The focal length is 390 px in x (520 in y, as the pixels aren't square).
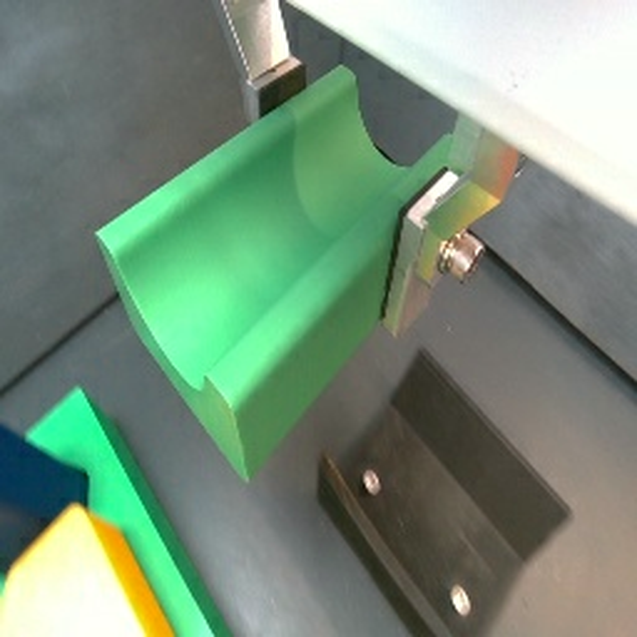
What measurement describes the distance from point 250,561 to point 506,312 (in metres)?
0.26

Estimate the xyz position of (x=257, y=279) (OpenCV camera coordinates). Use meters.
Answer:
(-0.018, -0.011, 0.136)

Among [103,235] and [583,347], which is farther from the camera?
[583,347]

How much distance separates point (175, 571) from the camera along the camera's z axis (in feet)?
0.70

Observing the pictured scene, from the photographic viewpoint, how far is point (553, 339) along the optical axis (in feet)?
1.07

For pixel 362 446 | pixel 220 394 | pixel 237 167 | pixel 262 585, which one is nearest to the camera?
pixel 220 394

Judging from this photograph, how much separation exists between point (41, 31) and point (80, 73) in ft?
0.10

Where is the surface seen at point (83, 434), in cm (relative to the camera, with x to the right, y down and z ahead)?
(-14.2, 5.3, 24.2)

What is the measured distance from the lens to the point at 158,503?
0.882 ft

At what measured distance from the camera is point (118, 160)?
32.0cm

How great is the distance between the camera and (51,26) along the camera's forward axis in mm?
287

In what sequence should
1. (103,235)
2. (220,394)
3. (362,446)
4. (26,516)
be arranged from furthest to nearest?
(362,446), (26,516), (103,235), (220,394)

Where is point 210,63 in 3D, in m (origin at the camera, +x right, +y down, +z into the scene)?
(-0.090, -0.173, 0.346)

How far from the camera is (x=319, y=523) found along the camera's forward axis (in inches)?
10.59

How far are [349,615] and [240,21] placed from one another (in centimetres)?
25.3

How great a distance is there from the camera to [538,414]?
0.30 meters

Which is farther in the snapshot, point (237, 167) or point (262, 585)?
point (262, 585)

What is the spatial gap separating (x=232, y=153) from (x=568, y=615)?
29.0 cm

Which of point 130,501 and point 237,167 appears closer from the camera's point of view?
point 237,167

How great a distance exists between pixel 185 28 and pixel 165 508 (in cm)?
29.4

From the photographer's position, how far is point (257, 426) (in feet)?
0.34

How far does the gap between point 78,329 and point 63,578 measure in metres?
0.20

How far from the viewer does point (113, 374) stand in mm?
311
